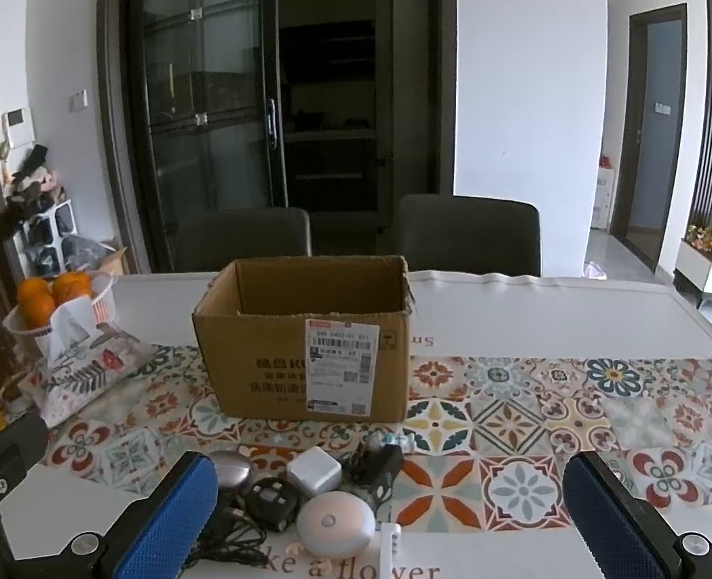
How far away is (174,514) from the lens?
0.082 m

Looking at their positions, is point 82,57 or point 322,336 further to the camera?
point 82,57

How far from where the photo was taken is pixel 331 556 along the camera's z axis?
1.022 ft

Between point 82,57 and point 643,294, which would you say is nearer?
point 643,294

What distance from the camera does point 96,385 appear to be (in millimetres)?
528

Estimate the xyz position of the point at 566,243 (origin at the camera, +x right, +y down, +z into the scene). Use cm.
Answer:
(90.3, -21.9, 164.8)

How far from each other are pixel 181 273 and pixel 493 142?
4.008ft

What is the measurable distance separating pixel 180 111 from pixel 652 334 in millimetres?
1957

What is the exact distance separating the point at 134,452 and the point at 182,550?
18.08 inches

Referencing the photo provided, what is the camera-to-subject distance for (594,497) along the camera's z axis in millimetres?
80

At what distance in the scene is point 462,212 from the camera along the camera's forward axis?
1.010 metres

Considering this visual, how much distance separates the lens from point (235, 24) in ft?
4.929

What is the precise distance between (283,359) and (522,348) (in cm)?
37.6

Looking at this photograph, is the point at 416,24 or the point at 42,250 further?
the point at 42,250

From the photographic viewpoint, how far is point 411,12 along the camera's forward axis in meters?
1.505

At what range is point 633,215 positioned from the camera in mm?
3328

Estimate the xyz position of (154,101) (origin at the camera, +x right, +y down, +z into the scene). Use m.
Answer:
(-0.962, -0.910, 1.684)

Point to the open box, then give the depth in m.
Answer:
(309,342), 0.433 m
